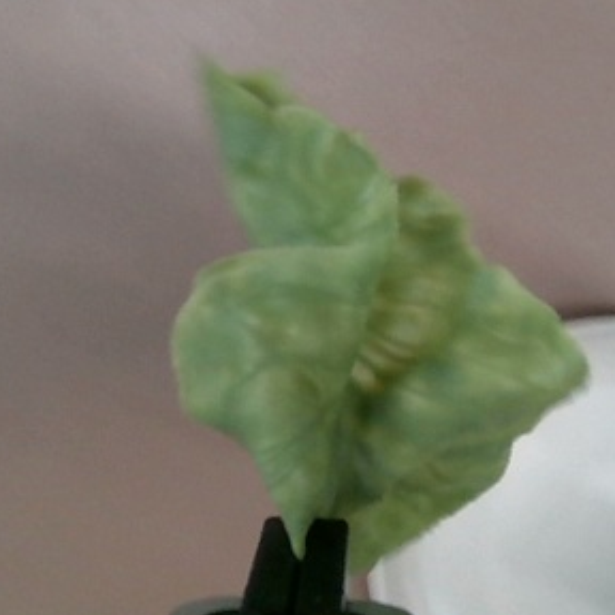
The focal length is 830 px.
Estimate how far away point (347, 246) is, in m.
0.149
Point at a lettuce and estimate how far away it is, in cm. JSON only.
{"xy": [376, 361], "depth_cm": 15.8}
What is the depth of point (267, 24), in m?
0.352
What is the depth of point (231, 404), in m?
0.142
